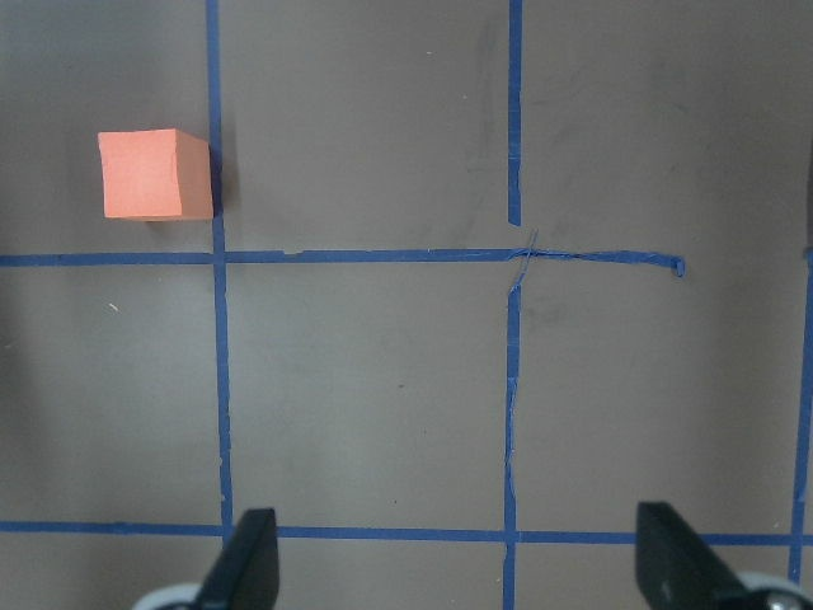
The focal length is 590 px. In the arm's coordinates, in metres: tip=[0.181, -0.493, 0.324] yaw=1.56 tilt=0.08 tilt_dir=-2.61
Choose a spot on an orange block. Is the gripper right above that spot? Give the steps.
Orange block: pixel (156, 172)
Spot straight below the gripper: (444, 363)
Offset right in the picture ≈ -0.205 m
Offset up in the picture ≈ 0.150 m
Picture right, in the arm's axes = (cos(yaw), sin(yaw)) = (cos(1.56), sin(1.56)) = (0.011, 1.000)
Picture up, in the arm's axes = (-sin(yaw), cos(yaw)) = (-1.000, 0.011)
Move = offset right × picture right + offset up × picture up = -0.205 × (0.011, 1.000) + 0.150 × (-1.000, 0.011) = (-0.152, -0.203) m
New position = tip + move = (0.181, -0.493) + (-0.152, -0.203) = (0.029, -0.696) m
Distance to move = √((-0.152)² + (-0.203)²) = 0.254 m
Lined up (within 0.02 m)? 0.254 ≥ 0.02, so no
